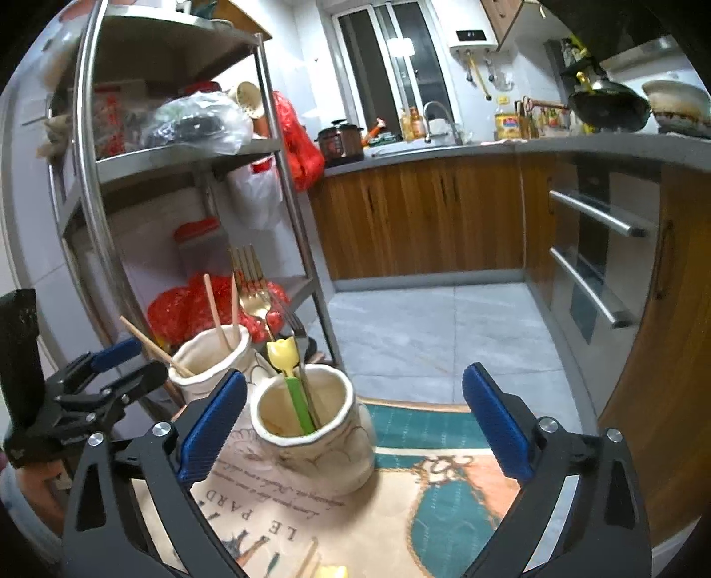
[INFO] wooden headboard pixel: Not in view
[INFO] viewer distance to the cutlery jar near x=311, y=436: 152 mm
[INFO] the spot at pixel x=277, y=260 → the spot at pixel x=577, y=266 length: 1220 mm
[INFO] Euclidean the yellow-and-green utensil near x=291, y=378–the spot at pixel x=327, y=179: 1443 mm
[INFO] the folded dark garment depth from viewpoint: Not in the image
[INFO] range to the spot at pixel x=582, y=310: 626 mm
